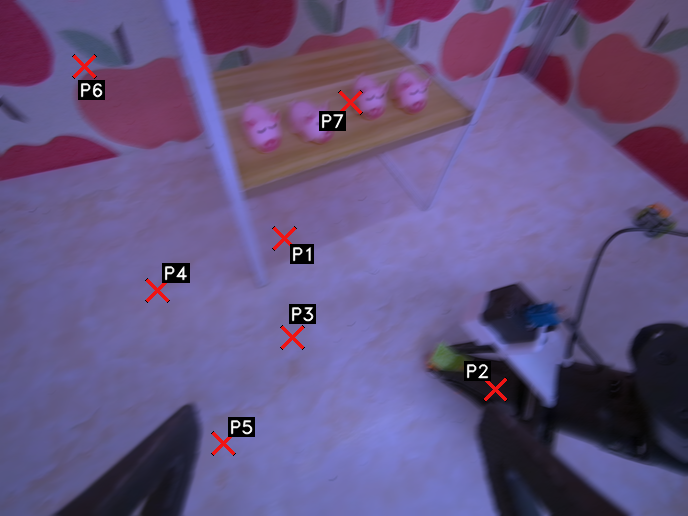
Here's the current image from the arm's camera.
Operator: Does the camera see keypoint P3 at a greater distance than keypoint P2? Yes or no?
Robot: Yes.
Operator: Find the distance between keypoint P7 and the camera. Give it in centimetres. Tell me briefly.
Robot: Around 33.7 cm.
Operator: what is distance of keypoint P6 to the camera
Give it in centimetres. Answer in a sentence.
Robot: Its depth is about 40.1 cm.
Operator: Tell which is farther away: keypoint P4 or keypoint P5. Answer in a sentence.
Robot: The farther one is keypoint P4.
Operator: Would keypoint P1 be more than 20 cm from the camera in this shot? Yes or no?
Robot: Yes.
